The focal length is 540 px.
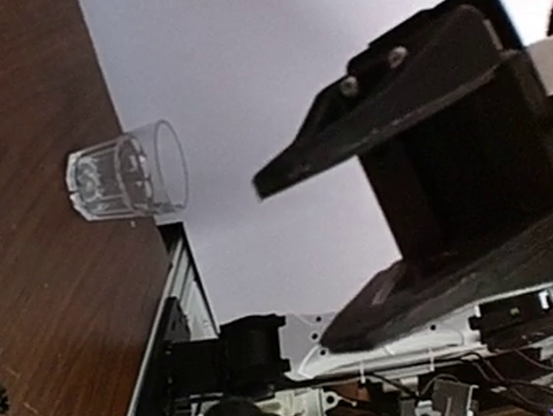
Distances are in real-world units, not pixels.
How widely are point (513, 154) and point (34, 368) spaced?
33.6 centimetres

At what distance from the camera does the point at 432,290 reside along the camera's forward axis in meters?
0.134

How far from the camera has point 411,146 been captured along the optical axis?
180 millimetres

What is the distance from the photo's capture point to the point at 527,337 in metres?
0.465

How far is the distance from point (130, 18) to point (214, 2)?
0.102 meters

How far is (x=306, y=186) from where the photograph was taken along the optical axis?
2.317 ft

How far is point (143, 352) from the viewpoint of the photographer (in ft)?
1.806

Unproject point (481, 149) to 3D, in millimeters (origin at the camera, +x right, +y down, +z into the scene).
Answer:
(64, -18, 162)

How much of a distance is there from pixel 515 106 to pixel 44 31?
0.429 metres

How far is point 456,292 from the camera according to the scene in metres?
0.131

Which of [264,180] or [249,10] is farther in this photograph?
[249,10]

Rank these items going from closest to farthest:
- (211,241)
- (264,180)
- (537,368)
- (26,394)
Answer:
1. (264,180)
2. (26,394)
3. (211,241)
4. (537,368)

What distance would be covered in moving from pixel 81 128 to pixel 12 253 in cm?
18.3

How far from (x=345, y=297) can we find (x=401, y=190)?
0.625m

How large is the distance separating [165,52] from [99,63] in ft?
0.276

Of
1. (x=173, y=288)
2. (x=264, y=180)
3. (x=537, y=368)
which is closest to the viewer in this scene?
(x=264, y=180)

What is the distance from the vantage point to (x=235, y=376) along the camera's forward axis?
1.758ft

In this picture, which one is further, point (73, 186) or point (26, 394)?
point (73, 186)

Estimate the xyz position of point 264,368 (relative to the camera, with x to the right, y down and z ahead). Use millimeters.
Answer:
(-10, 160, 529)

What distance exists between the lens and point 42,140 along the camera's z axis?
419mm

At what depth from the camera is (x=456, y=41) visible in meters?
0.139

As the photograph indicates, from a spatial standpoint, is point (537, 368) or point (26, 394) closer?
point (26, 394)

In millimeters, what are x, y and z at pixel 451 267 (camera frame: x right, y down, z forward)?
(48, 17, 144)
